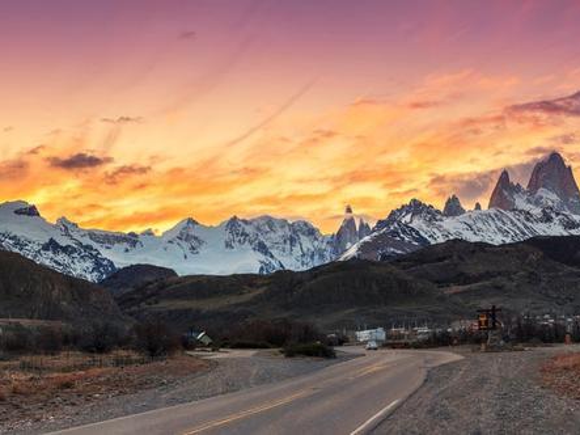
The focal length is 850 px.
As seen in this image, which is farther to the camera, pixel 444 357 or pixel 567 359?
pixel 444 357

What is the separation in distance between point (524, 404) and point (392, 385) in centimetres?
924

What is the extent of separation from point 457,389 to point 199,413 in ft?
44.2

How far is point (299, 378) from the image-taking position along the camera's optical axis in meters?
47.2

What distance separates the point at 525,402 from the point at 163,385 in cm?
1987

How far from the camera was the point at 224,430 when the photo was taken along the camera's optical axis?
21.4 metres

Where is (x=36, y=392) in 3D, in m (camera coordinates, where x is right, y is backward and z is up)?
(-11.13, -37.30, -7.67)

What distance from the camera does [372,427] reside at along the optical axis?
22042mm

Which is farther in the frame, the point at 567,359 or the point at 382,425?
the point at 567,359

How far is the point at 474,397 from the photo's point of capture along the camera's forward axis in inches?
1239

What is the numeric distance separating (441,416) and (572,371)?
2389 centimetres

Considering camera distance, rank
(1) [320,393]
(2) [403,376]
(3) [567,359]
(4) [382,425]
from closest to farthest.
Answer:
1. (4) [382,425]
2. (1) [320,393]
3. (2) [403,376]
4. (3) [567,359]

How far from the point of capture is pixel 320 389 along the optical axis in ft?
116

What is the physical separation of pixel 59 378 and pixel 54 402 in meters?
13.9

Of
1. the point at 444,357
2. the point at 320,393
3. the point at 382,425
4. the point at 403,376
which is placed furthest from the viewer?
the point at 444,357

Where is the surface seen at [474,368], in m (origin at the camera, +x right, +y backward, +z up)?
(11.58, -52.86, -9.49)

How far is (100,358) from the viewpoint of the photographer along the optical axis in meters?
75.1

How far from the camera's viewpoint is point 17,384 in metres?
39.9

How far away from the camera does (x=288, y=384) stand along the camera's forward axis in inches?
1603

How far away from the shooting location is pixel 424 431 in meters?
21.5

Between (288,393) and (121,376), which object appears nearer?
(288,393)

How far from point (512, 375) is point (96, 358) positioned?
41693 mm

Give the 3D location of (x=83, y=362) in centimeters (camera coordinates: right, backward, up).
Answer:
(-1662, -6831, -1163)
